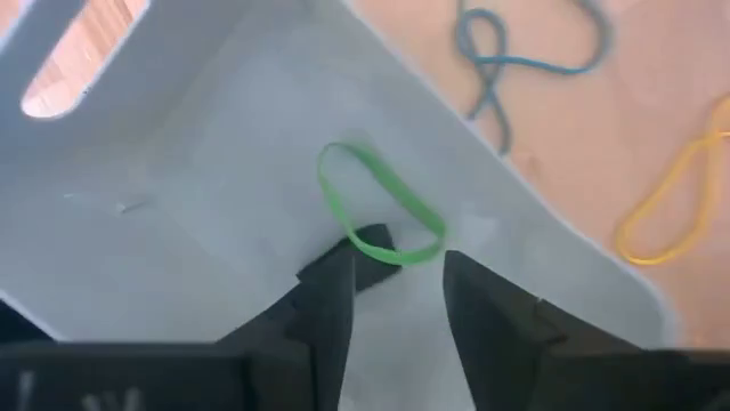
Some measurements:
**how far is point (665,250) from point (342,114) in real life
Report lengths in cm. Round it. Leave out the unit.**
17

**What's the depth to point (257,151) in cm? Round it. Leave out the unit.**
18

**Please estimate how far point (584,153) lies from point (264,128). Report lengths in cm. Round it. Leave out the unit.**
15

